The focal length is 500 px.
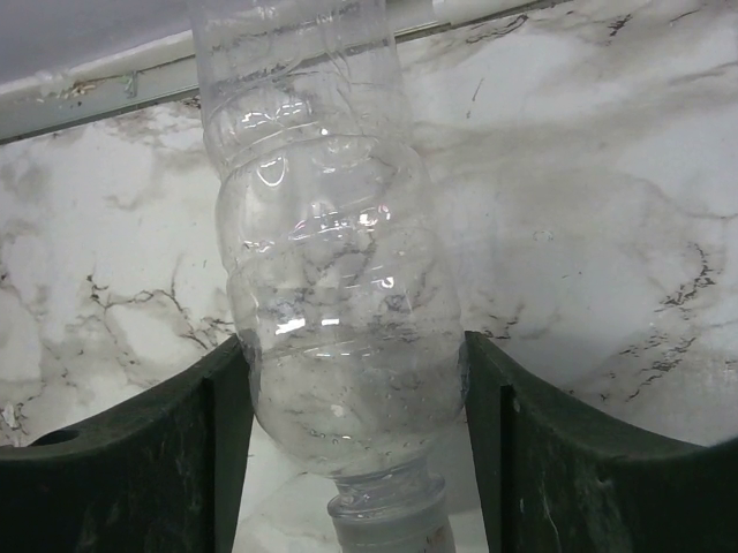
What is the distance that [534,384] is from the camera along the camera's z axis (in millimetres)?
100

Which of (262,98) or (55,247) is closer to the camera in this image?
(262,98)

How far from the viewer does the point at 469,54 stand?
174mm

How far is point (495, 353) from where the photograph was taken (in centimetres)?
12.0

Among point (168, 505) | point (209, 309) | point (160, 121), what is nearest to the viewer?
point (168, 505)

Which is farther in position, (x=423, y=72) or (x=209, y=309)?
(x=209, y=309)

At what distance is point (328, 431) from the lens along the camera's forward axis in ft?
0.372

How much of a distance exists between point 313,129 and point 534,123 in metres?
0.079

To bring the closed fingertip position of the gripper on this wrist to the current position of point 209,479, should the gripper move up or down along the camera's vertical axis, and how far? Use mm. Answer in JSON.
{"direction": "down", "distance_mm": 21}

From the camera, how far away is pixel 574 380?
0.148 metres

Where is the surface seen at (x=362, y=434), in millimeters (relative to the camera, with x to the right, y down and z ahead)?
(-1, 36, 113)

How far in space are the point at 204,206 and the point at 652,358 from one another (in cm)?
17.7

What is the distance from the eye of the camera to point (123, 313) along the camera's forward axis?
0.227 meters

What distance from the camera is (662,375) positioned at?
5.44 inches

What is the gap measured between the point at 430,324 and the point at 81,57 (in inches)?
9.62

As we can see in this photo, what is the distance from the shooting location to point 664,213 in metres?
0.143

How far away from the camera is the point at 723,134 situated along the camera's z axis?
139 mm

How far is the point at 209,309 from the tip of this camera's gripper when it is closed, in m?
0.086

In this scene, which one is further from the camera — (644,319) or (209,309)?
(209,309)

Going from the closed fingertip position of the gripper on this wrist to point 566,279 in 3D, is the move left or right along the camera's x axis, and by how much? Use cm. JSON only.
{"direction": "right", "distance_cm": 6.3}

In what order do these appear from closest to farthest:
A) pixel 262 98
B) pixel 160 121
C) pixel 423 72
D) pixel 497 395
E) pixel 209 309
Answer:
pixel 497 395
pixel 262 98
pixel 423 72
pixel 209 309
pixel 160 121

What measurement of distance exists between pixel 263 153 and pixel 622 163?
0.106 metres

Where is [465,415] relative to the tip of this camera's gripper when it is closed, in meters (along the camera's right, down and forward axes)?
(0.033, 0.025, 0.009)

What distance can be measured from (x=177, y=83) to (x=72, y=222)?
0.087 m

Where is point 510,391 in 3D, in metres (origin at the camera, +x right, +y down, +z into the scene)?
(0.028, 0.022, 0.097)

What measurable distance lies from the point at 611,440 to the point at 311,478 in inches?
5.27

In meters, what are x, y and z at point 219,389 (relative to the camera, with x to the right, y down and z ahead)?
(-0.031, 0.024, 0.105)
